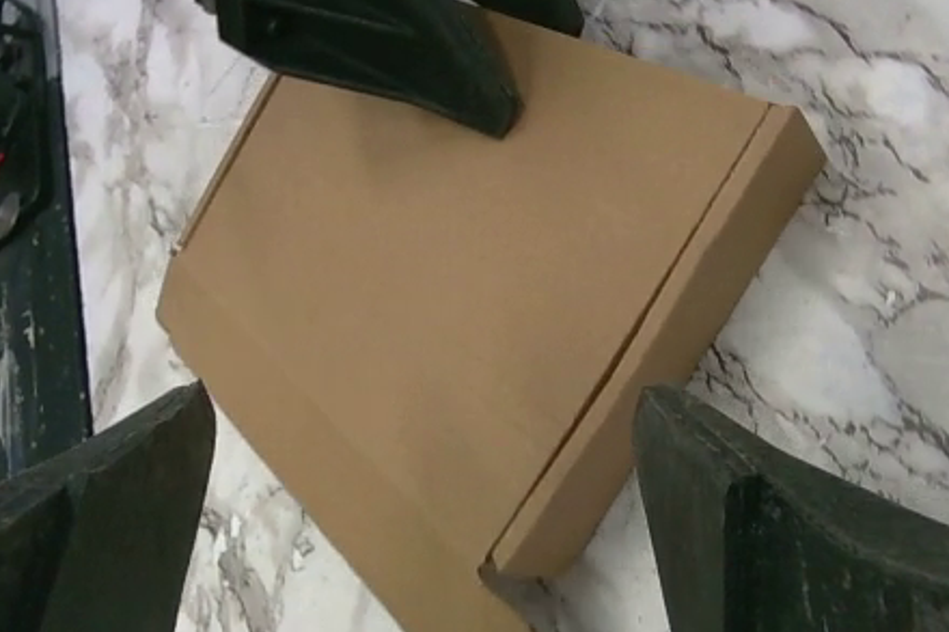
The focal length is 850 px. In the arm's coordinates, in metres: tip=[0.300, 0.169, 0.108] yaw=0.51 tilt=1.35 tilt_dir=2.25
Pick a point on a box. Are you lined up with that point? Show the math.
Box: at (430, 311)
Spot straight below the gripper: (656, 481)
Error right in the picture ~ -0.050 m
Error up in the picture ~ 0.050 m
Picture right, in the arm's axes = (cos(yaw), sin(yaw)) = (cos(0.51), sin(0.51)) = (0.873, 0.488)
Picture up, in the arm's axes = (-sin(yaw), cos(yaw)) = (-0.488, 0.873)
Move = error right * picture right + error up * picture up = -0.050 * (0.873, 0.488) + 0.050 * (-0.488, 0.873) = (-0.068, 0.019) m
Target = tip + move = (0.300, 0.169) + (-0.068, 0.019) = (0.232, 0.188) m
Distance to move = sqrt((-0.068)**2 + 0.019**2) = 0.071 m
Lined up (within 0.02 m)? 0.071 >= 0.02, so no
